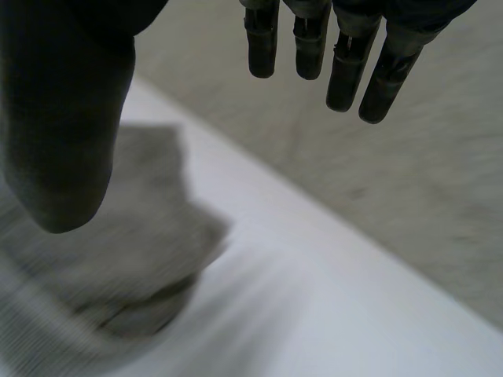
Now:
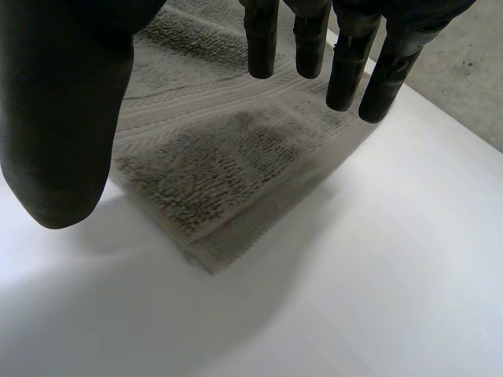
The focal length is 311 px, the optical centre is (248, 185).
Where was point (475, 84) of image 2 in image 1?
[364, 205]
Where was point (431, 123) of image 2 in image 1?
[335, 244]
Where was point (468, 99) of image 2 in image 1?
[362, 216]
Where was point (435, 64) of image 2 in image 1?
[334, 189]
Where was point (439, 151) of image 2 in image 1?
[341, 275]
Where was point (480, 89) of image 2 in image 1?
[368, 209]
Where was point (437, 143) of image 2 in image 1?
[339, 266]
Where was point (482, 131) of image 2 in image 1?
[376, 240]
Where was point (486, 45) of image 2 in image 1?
[365, 178]
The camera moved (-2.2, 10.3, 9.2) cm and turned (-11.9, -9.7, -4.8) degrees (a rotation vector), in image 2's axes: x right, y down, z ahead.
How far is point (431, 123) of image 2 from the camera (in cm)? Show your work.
Match in image 1: (335, 244)
Lens distortion: small
With the camera's turn undone = (335, 244) rotated by (11.9, 9.7, 4.8) degrees = (390, 190)
Parallax in y = 190 - 123 = 67 px
Pixels from centre = 190 - 185 = 5 px
Depth = (focal length * move down - pixels from centre * move ahead) / parallax = (311 * 10.3 - 5 * 9.2) / 67 = (3203.3 - 46) / 67 = 3157.3 / 67 = 47.1 cm
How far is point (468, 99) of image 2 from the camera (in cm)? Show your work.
Match in image 1: (362, 216)
Lens distortion: small
With the camera's turn undone = (362, 216) rotated by (11.9, 9.7, 4.8) degrees = (425, 164)
Parallax in y = 164 - 99 = 65 px
Pixels from centre = 164 - 185 = -21 px
Depth = (focal length * move down - pixels from centre * move ahead) / parallax = (311 * 10.3 - (-21) * 9.2) / 65 = (3203.3 - (-193.2)) / 65 = 3396.5 / 65 = 52.3 cm
